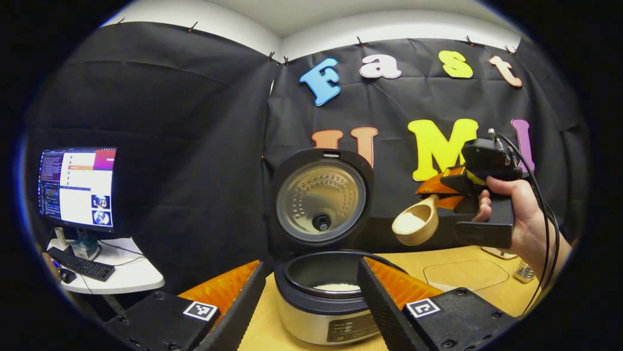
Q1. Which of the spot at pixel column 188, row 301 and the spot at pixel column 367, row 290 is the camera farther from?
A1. The spot at pixel column 367, row 290.

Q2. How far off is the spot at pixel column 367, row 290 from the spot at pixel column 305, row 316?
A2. 16.1 centimeters.

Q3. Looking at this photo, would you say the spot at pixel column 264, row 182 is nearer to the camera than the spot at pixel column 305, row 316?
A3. No.

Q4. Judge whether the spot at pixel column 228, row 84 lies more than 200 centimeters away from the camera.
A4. No.

